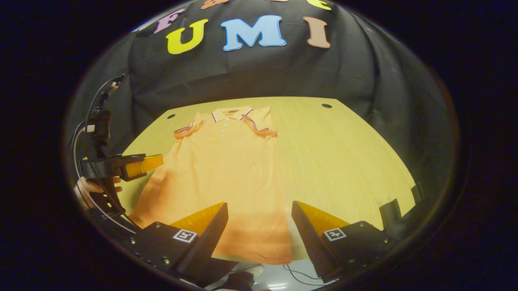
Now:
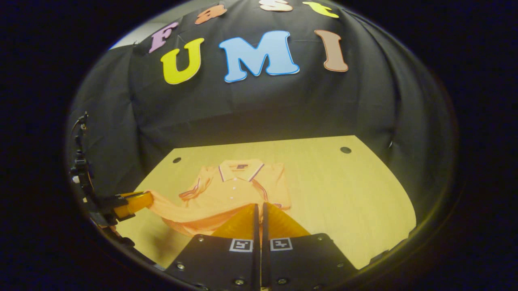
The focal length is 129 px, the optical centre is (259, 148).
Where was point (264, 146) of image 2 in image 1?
[253, 101]
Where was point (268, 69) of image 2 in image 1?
[260, 42]
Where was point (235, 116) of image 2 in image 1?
[229, 76]
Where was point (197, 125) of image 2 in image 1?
[193, 86]
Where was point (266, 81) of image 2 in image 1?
[257, 50]
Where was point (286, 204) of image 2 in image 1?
[272, 130]
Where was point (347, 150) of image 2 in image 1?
[327, 106]
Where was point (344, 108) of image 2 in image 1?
[325, 75]
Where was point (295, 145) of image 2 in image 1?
[281, 100]
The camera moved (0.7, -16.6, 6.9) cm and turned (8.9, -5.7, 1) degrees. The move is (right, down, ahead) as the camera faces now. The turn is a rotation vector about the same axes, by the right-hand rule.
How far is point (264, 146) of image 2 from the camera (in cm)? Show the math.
In image 1: (253, 101)
Lens distortion: too large to triangulate
Estimated depth ≈ 59.5 cm
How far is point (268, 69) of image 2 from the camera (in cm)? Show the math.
In image 1: (260, 42)
Lens distortion: too large to triangulate
Estimated depth ≈ 47.2 cm
